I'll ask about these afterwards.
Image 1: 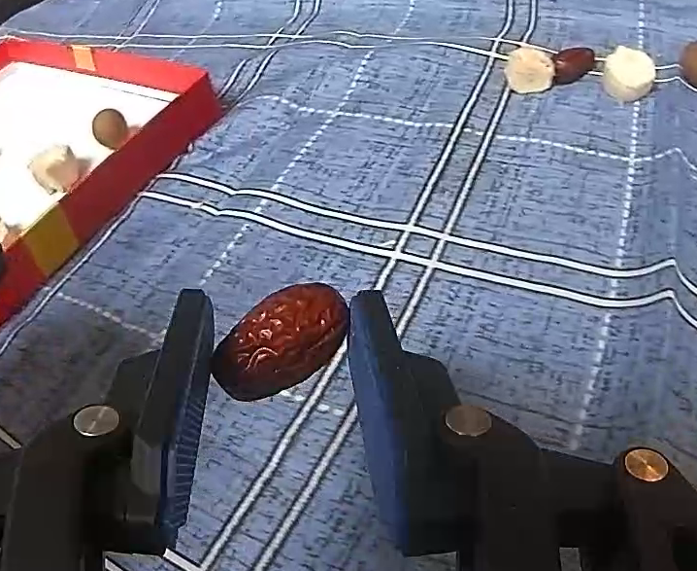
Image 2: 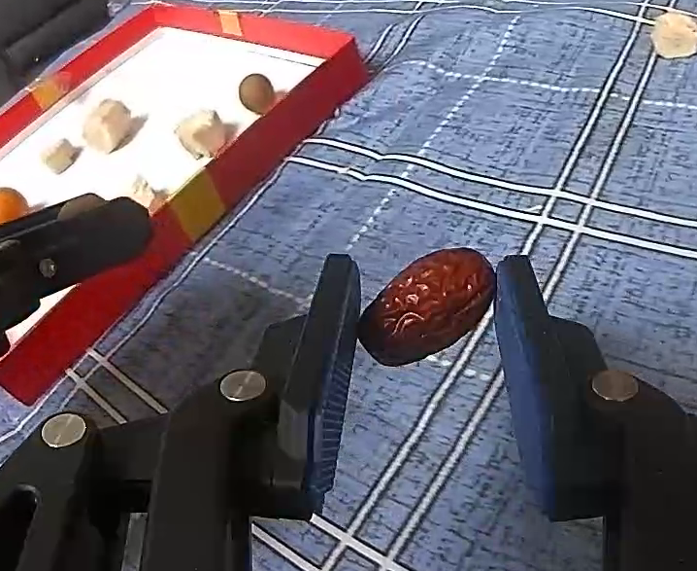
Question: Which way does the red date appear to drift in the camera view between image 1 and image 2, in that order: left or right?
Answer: right

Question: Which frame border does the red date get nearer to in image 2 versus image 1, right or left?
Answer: right

